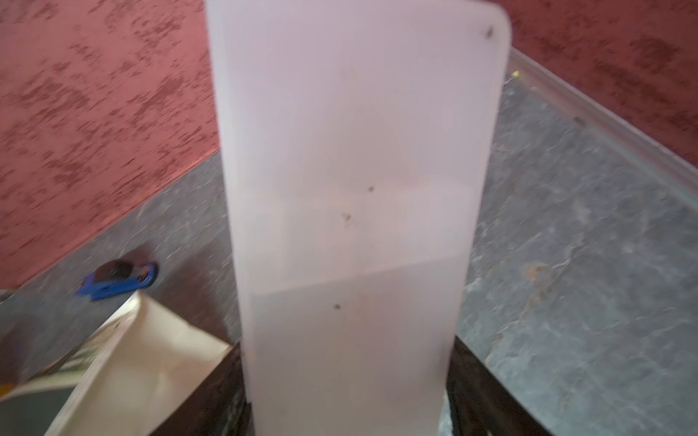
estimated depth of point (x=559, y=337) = 224 mm
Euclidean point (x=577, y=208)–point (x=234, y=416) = 338 mm
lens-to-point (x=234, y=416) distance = 80 mm
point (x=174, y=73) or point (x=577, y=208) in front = point (x=577, y=208)
